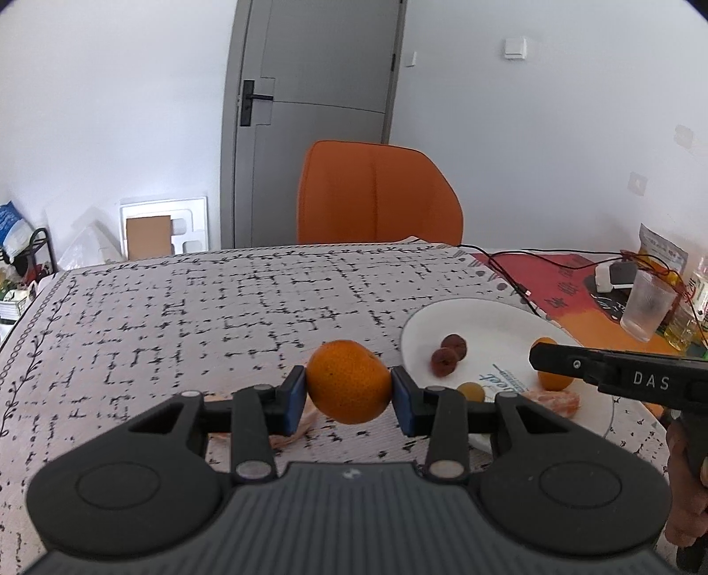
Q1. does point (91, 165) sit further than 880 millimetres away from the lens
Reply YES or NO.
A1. YES

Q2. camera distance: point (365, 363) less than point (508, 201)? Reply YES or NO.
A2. YES

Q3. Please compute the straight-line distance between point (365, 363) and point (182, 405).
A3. Close to 73 millimetres.

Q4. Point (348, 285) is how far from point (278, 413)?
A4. Straight line: 311 millimetres.

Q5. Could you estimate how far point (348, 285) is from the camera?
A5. The camera is 399 millimetres from point (348, 285).

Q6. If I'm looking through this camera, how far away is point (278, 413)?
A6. Its depth is about 93 millimetres.

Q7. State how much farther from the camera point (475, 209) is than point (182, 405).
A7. by 1076 millimetres

